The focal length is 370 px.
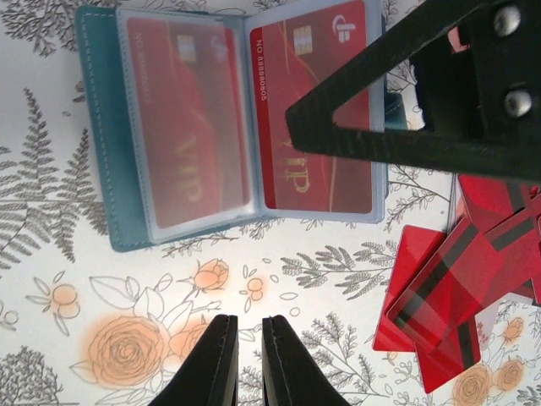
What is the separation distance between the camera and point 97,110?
0.481 ft

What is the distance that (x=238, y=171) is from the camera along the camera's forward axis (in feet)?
0.587

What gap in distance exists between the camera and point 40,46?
14.8cm

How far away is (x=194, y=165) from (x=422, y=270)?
6.66 inches

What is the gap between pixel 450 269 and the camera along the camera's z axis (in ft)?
0.837

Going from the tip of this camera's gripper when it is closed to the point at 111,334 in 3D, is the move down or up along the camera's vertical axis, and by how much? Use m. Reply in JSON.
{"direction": "down", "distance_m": 0.032}

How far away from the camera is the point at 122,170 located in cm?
15.2

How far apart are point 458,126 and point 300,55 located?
75 millimetres

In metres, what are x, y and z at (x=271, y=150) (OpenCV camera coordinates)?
(0.000, -0.025, 0.174)

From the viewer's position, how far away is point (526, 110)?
10.1cm

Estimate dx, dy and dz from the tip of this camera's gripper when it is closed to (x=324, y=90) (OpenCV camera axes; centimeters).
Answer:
(2.2, -7.1, 2.5)

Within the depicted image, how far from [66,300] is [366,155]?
0.150 meters

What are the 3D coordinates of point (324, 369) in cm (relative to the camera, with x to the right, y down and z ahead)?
(3.3, 10.5, 23.3)

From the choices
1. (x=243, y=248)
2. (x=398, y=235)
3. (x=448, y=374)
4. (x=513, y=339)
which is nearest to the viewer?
(x=243, y=248)

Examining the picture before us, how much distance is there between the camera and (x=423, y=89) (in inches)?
6.40

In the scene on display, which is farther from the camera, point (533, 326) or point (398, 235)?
point (533, 326)

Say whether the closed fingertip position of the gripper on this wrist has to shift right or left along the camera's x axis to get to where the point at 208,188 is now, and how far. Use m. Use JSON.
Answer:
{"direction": "left", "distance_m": 0.024}

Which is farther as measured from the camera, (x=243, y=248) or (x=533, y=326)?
(x=533, y=326)

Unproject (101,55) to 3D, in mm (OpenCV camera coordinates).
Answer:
(-68, -59, 142)

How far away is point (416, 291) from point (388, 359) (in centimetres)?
5.1

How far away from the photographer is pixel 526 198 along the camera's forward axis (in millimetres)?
273

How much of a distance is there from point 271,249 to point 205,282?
0.041 meters

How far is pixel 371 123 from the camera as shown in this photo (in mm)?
139

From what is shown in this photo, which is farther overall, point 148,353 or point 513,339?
point 513,339

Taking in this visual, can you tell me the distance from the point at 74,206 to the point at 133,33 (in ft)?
0.266

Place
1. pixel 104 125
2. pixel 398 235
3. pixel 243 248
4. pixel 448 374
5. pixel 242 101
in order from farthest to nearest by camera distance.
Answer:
1. pixel 448 374
2. pixel 398 235
3. pixel 243 248
4. pixel 242 101
5. pixel 104 125

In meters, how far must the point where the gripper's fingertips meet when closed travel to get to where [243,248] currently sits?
0.105
